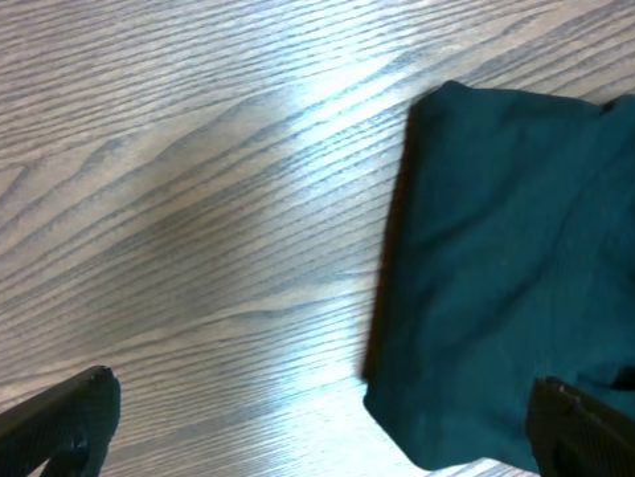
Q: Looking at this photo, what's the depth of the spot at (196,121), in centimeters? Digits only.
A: 25
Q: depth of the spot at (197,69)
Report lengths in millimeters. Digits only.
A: 245
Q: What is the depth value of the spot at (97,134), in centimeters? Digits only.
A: 25
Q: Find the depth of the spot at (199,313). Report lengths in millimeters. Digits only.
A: 277
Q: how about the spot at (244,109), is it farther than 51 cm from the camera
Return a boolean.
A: false
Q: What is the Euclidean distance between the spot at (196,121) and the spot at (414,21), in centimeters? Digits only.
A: 14
